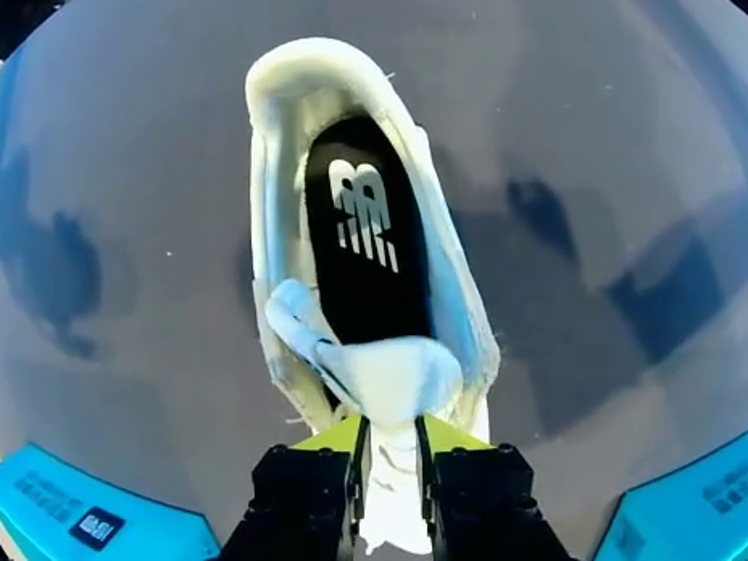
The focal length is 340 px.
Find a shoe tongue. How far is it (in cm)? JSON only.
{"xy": [405, 378], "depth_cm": 10.8}
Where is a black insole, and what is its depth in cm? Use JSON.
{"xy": [358, 197], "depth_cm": 16.4}
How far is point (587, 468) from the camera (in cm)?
22.6
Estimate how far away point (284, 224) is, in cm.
14.0
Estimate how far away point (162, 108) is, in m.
0.195
